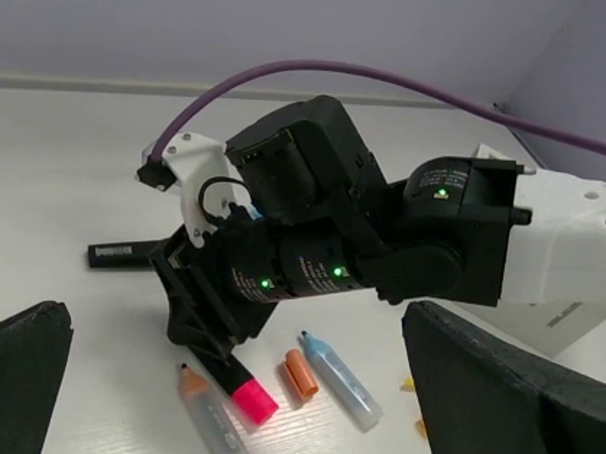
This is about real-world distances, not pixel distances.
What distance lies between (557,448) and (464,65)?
0.93 meters

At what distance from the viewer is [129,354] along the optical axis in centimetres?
44.8

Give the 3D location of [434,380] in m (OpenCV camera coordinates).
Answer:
(0.030, 0.035, 0.130)

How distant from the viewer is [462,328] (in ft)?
0.39

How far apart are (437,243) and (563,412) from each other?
0.22m

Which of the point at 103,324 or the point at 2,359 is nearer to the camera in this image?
the point at 2,359

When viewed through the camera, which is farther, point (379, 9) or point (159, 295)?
point (379, 9)

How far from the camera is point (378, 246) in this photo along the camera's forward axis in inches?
12.16

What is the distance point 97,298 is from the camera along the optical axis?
18.57 inches

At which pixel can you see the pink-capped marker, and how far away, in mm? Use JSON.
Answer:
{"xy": [253, 401], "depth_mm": 447}

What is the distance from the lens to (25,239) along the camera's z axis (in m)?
0.48

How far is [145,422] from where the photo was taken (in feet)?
1.36

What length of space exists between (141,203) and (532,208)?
1.280ft

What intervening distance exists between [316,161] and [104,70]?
0.49 meters

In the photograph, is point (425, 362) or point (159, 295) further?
point (159, 295)

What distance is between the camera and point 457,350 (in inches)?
4.52

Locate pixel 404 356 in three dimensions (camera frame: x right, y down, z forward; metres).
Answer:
(0.098, 0.126, 0.556)

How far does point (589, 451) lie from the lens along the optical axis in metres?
0.07
